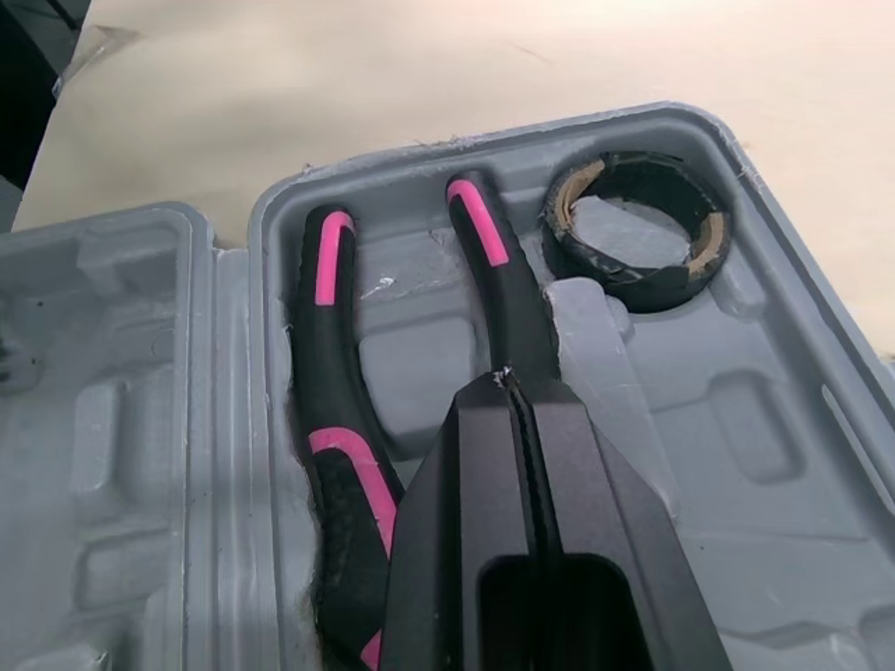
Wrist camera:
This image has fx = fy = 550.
Input: Determine whether the black tape roll is narrower than 0.8 in. Reply YES or NO.
Output: NO.
